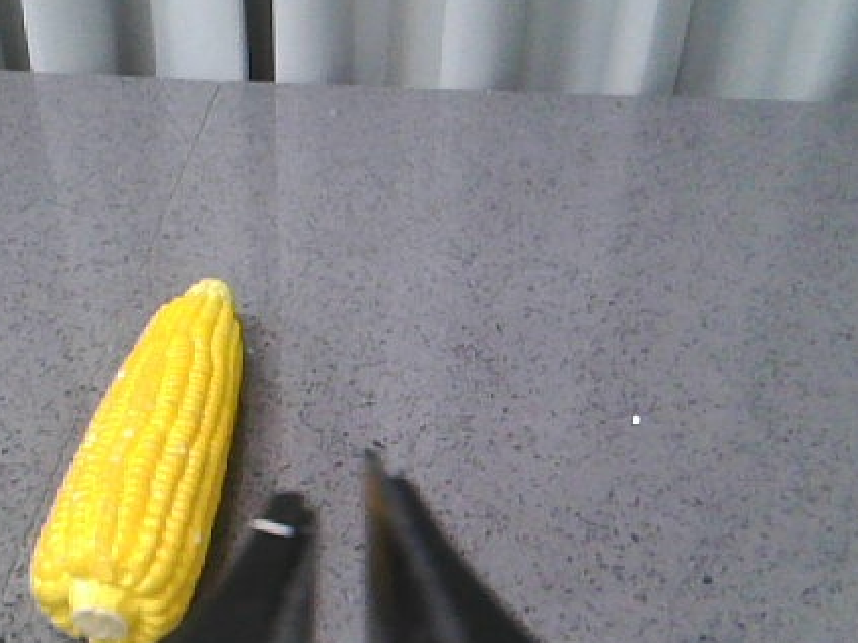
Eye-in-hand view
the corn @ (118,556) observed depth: 29.5 cm
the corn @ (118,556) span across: 4.9 cm
